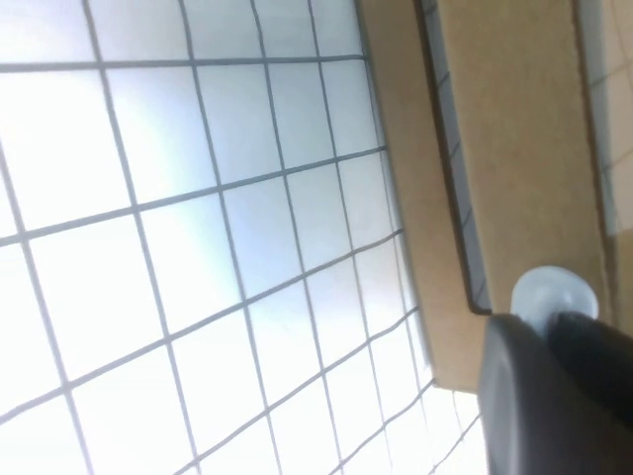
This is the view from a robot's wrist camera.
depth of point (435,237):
32.9 cm.
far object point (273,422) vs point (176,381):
Point (273,422).
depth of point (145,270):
21.5 cm.
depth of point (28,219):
18.4 cm.
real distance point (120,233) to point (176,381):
6.0 cm.
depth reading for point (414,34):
30.4 cm.
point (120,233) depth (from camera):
20.8 cm.
